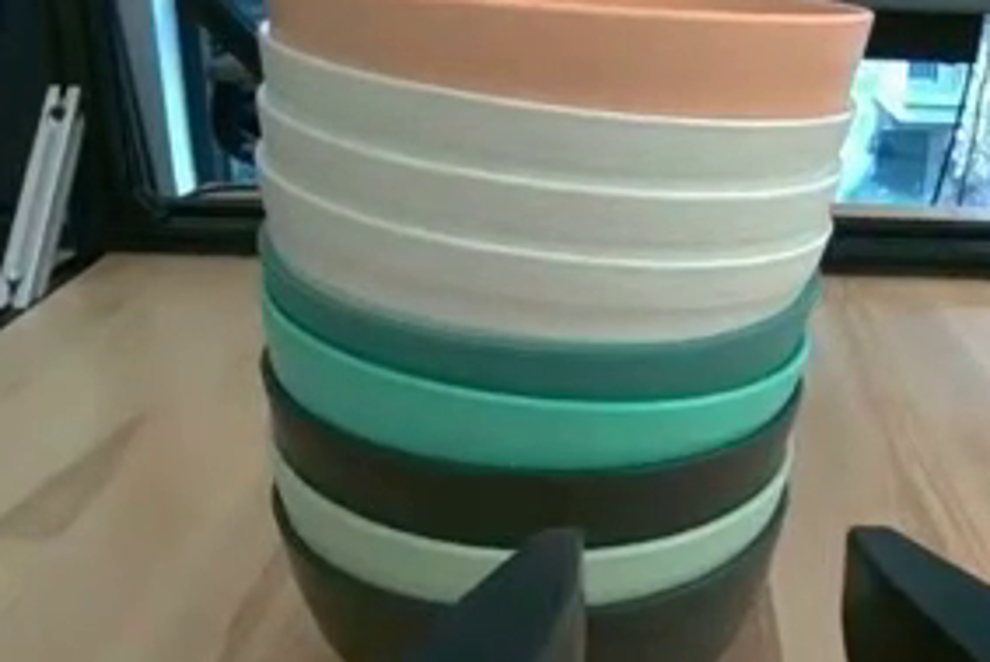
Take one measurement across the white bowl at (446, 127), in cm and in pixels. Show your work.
Actual span: about 12.8 cm
Edges: (264, 86), (836, 165)
Apparent span = sqrt((836 - 264)^2 + (165 - 86)^2) = 577 px
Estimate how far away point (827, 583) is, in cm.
42.7
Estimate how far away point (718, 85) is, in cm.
22.9
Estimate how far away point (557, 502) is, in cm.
26.1
